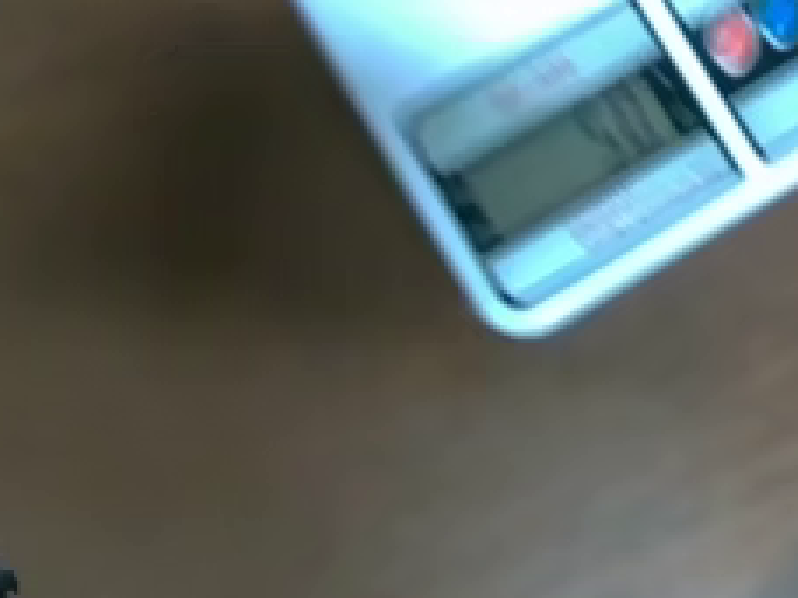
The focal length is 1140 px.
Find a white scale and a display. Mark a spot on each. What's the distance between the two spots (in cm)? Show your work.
White scale: at (635, 43), depth ~ 28.8 cm
Display: at (628, 124), depth ~ 28.6 cm
Gap across the image ~ 2.1 cm
Depth gap = 28.8 - 28.6 = 0.2 cm
Straight-line distance = sqrt(gap across the image**2 + depth gap**2) = sqrt(2.1**2 + 0.2**2) = 2.1 cm
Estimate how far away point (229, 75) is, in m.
0.305
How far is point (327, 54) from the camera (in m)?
0.283
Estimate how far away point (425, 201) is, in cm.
27.7
